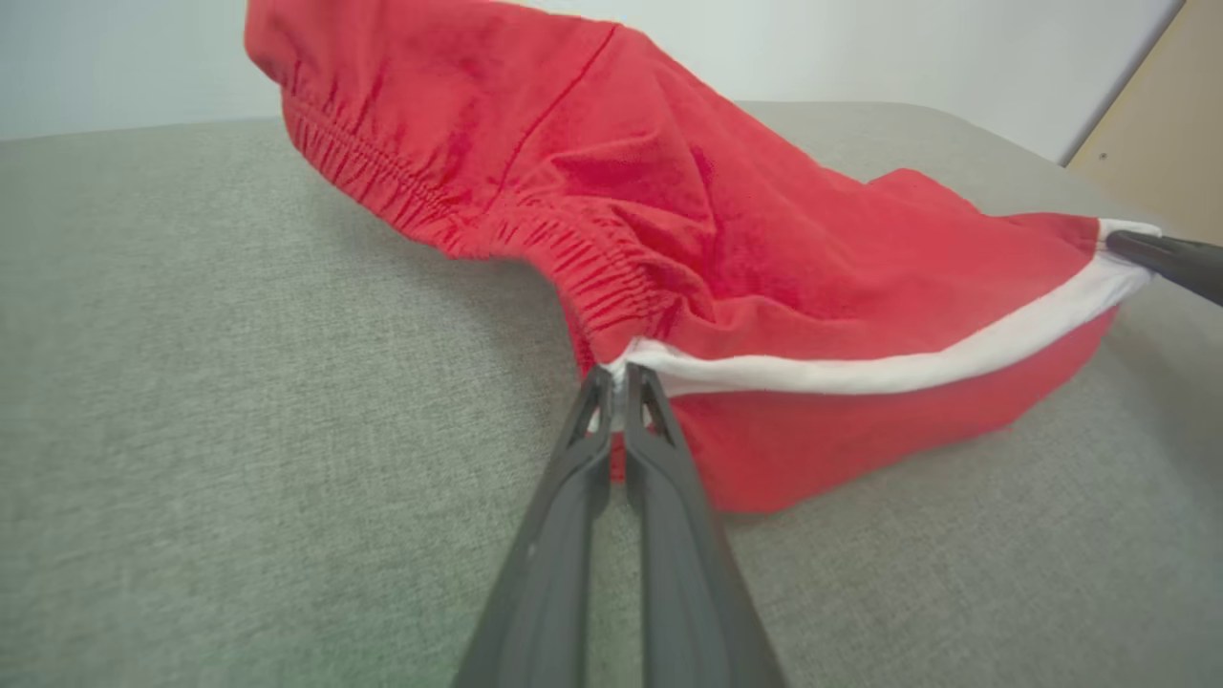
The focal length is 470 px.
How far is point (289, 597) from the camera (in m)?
0.10
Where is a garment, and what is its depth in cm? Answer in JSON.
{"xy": [596, 175], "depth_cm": 15.2}
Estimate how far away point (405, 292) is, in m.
0.17
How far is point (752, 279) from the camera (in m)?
0.18
